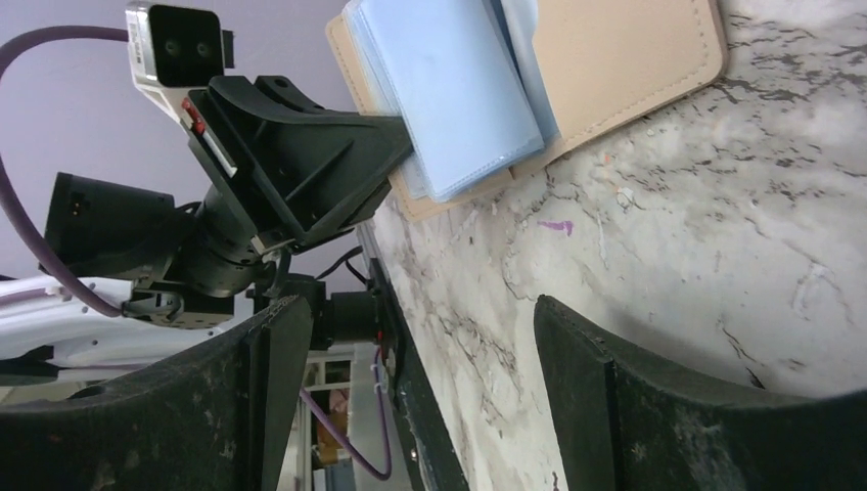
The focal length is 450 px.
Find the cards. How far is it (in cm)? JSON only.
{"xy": [451, 92], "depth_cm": 17.3}
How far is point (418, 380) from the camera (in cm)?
40.1
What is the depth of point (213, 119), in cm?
22.8
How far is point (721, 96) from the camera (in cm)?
10.7
